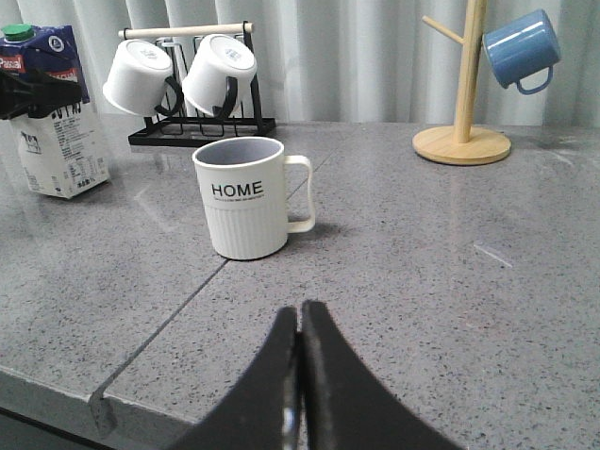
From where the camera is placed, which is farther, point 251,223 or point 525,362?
point 251,223

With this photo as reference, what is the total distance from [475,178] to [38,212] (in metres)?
0.53

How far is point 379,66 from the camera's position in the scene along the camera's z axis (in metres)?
0.76

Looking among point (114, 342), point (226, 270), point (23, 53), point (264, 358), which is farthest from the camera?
point (23, 53)

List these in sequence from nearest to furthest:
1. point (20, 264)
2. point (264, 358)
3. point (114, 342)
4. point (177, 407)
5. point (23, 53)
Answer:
point (264, 358) < point (177, 407) < point (114, 342) < point (20, 264) < point (23, 53)

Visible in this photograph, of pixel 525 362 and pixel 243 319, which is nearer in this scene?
pixel 525 362

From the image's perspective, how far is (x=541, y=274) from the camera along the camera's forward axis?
383 millimetres

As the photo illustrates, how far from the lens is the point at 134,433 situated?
1.012 feet

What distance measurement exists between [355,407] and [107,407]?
287 millimetres

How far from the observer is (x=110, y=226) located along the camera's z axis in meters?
0.52

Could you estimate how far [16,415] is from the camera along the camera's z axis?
34.9cm

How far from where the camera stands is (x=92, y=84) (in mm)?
1019

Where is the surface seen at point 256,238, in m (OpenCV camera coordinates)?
(-0.040, 0.012, 0.421)

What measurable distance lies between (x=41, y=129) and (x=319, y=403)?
22.98 inches

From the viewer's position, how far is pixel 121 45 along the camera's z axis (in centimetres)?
69.3

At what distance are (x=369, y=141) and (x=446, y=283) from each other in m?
0.38

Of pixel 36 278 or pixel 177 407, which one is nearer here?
pixel 177 407

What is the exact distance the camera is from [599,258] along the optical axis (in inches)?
15.64

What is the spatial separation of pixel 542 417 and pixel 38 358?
0.33 m

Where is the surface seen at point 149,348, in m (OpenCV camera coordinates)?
(-0.109, 0.089, 0.339)

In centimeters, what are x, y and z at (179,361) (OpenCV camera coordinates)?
(-8.3, 9.5, 32.6)

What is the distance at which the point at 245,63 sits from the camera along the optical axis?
658mm

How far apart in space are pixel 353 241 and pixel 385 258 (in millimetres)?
42
